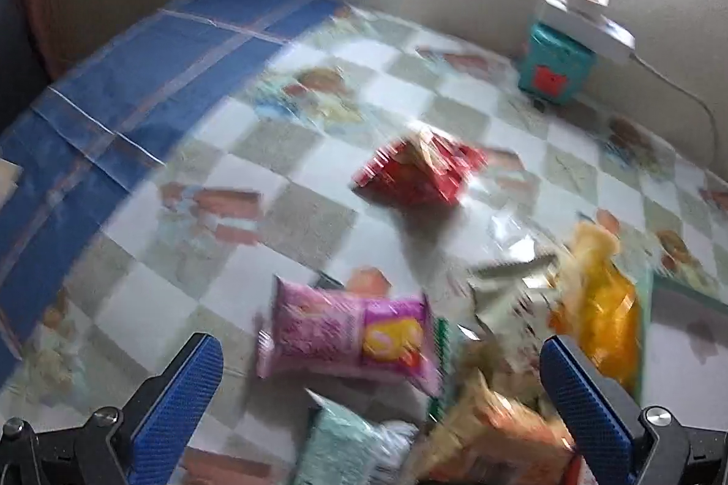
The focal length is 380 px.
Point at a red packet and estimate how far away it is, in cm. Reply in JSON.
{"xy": [420, 169], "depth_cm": 28.3}
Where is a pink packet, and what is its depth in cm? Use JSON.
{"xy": [350, 345], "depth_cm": 20.4}
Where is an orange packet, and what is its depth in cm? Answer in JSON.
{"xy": [497, 439], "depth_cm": 16.4}
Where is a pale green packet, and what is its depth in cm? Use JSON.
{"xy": [347, 467], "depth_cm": 17.3}
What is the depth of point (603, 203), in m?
0.338
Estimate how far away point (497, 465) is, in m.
0.164
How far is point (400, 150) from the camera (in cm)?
29.6
